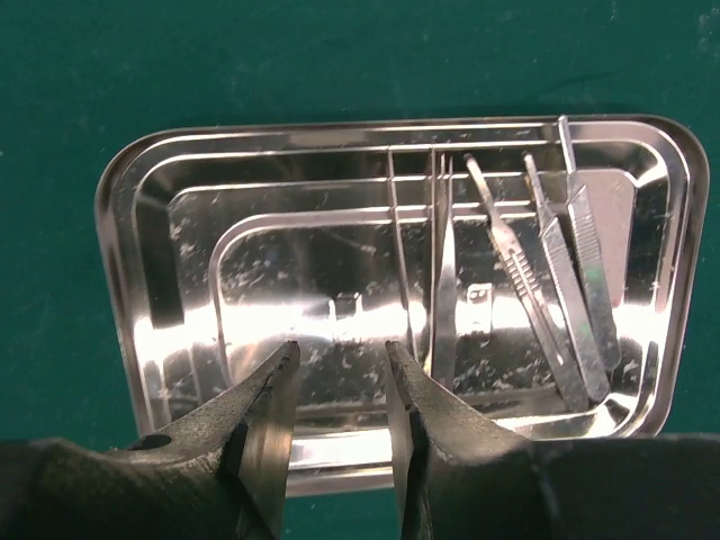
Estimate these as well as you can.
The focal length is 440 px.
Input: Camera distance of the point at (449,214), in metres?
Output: 0.186 m
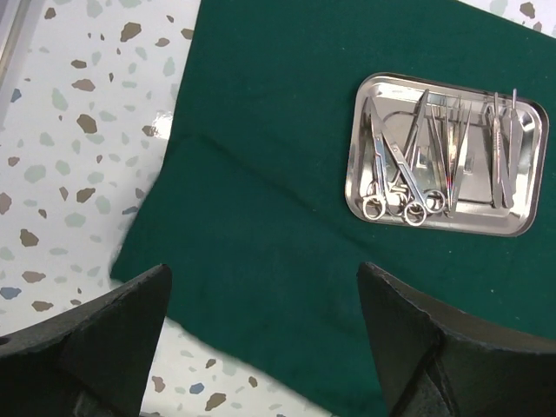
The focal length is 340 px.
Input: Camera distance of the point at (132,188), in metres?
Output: 0.346 m
